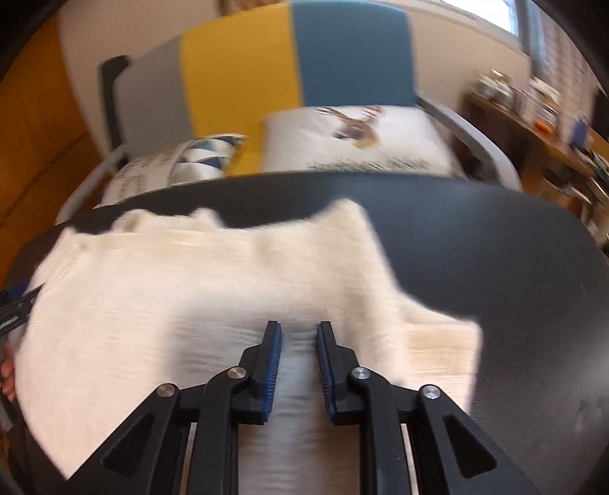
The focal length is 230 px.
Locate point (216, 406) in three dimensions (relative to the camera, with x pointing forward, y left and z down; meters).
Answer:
(0.059, 0.025, 0.043)

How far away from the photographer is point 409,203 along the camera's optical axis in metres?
0.212

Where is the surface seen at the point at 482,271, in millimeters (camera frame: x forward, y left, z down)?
(154, -156, 5)

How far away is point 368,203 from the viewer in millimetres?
218

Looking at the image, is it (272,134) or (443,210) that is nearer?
(443,210)

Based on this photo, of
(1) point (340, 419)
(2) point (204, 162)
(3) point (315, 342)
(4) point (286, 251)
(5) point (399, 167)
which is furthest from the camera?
(2) point (204, 162)

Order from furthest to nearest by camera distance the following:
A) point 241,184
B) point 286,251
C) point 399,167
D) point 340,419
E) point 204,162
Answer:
point 204,162
point 399,167
point 241,184
point 286,251
point 340,419

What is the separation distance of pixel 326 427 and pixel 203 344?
82mm

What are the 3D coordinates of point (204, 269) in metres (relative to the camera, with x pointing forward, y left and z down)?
(0.158, 0.068, 0.003)

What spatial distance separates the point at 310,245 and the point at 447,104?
117.2 centimetres

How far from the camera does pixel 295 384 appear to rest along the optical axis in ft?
0.346

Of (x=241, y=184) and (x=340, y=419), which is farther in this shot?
(x=241, y=184)

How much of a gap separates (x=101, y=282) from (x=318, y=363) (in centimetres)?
19.3

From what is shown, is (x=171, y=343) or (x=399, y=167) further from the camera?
(x=399, y=167)

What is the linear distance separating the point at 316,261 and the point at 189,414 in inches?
4.45

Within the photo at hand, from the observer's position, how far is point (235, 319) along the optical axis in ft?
0.435

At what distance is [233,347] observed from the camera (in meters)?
0.122

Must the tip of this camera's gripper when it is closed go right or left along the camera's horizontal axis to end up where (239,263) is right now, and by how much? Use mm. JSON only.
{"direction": "left", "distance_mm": 42}

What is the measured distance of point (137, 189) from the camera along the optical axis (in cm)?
52.8

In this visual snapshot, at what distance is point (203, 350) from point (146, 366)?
0.043 meters

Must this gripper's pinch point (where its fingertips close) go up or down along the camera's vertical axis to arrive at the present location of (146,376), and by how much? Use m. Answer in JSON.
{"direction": "down", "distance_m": 0.032}

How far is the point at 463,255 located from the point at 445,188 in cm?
10.3

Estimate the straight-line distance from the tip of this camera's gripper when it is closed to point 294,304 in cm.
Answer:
1.5

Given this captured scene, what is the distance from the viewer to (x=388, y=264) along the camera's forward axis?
17.1cm

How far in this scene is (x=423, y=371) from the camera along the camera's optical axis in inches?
3.99

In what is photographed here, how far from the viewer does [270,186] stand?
25.7cm

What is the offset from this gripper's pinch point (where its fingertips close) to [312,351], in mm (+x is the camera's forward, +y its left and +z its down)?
(-14, -6, 8)
